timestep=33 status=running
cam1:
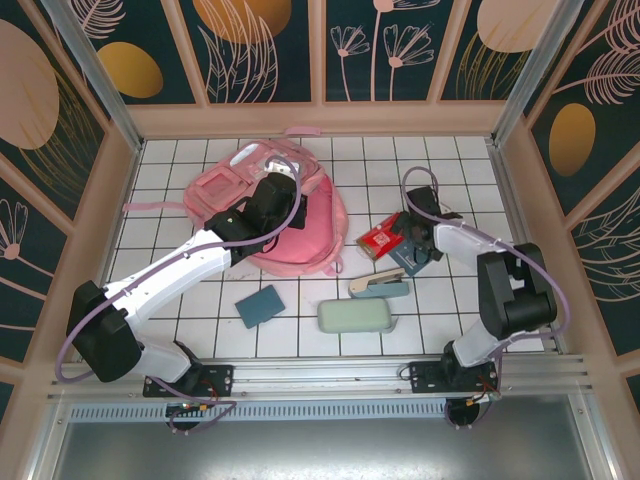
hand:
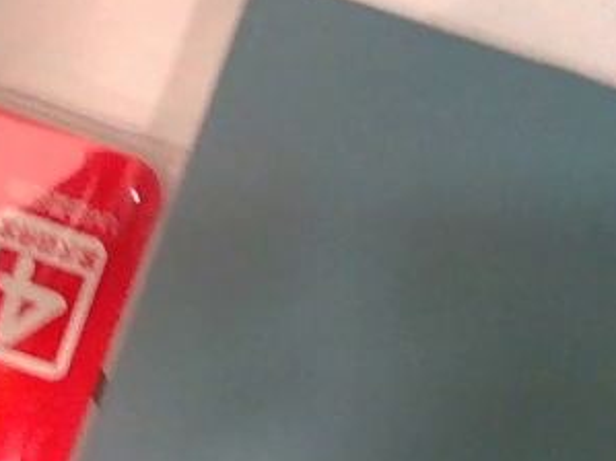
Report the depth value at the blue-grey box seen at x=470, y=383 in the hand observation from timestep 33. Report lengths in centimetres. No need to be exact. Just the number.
12
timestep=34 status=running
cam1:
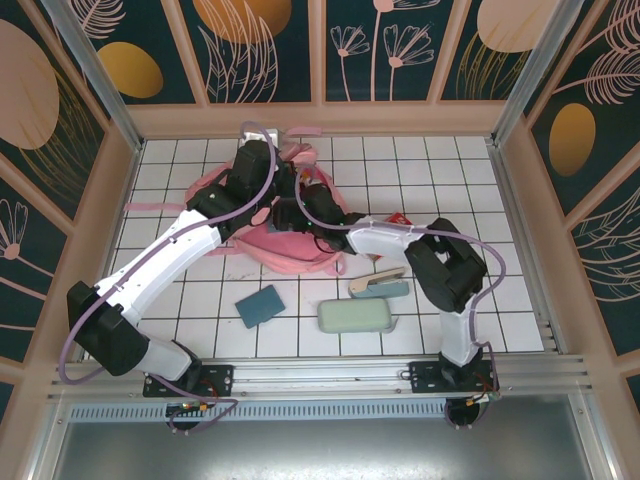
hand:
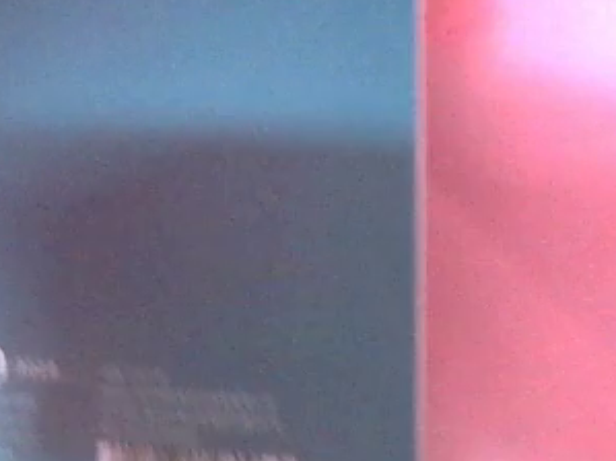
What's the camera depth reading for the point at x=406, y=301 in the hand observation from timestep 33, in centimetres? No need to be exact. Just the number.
12
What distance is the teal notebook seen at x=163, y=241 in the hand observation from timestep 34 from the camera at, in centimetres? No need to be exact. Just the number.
13
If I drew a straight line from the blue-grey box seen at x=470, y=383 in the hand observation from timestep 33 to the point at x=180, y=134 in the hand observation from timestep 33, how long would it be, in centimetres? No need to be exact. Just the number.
6
